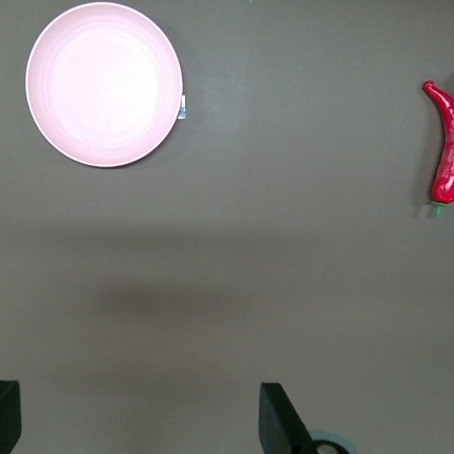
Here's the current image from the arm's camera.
Input: Is the pink plate near x=104, y=77 more than 90 mm wide, edge to edge? Yes or no?
Output: Yes
Input: Checking: how far is the pink plate near x=104, y=77 from my camera right now? Roughly is fine.
Output: 528 mm
